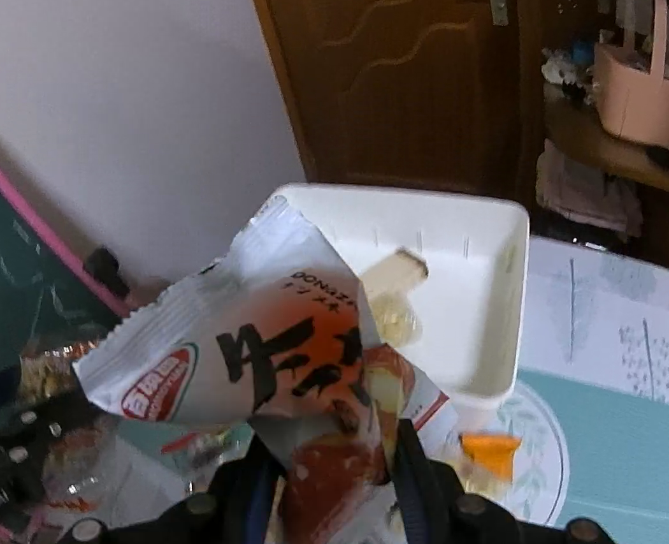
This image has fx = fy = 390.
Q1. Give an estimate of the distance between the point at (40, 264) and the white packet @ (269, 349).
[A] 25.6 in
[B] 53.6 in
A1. [A]

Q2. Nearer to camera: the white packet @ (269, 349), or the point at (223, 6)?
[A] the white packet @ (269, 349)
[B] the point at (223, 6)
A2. [A]

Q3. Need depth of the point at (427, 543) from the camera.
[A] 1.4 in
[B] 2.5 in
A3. [B]

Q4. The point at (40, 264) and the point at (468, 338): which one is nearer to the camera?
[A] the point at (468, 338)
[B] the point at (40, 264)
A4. [A]

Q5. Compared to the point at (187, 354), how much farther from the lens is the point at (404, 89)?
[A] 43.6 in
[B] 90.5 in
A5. [A]

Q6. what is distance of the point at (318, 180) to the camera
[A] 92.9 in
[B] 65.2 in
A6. [B]

